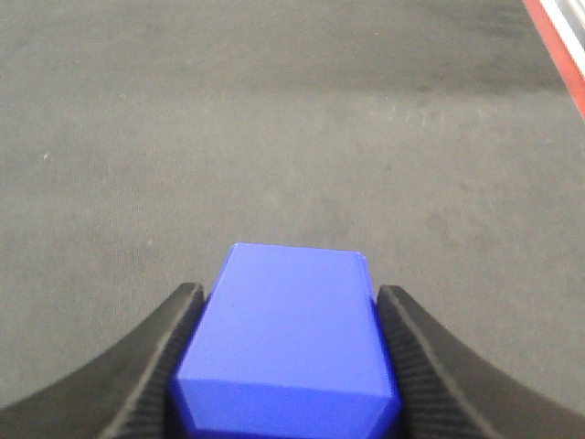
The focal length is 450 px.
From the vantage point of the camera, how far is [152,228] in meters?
0.445

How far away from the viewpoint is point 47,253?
427 millimetres

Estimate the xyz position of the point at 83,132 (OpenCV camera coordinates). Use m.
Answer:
(-0.244, -0.084, 0.534)

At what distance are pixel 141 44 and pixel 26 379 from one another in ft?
1.564

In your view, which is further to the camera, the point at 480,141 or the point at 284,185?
the point at 480,141

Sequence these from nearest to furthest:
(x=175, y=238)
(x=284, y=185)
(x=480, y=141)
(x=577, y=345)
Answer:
1. (x=577, y=345)
2. (x=175, y=238)
3. (x=284, y=185)
4. (x=480, y=141)

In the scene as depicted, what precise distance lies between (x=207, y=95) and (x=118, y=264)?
0.259 metres

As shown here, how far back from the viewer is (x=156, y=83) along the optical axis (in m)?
0.596

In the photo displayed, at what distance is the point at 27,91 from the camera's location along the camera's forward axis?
587mm

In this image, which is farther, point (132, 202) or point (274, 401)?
point (132, 202)

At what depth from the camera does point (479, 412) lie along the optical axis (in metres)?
0.067

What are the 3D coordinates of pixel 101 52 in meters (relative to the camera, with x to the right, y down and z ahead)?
(-0.268, -0.214, 0.644)

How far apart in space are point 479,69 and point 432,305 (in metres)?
0.370

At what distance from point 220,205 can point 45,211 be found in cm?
17.5

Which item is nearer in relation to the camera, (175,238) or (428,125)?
(175,238)

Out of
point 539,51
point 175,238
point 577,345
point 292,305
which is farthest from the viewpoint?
point 539,51

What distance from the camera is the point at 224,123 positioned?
21.50 inches

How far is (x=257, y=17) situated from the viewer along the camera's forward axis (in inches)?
27.75

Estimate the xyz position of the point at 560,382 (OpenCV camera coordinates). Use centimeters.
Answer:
(20.9, 13.9, 35.3)

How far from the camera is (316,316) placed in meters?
0.105

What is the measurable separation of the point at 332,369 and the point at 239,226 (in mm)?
362

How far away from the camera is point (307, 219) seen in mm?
452

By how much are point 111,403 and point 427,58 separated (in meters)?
0.645
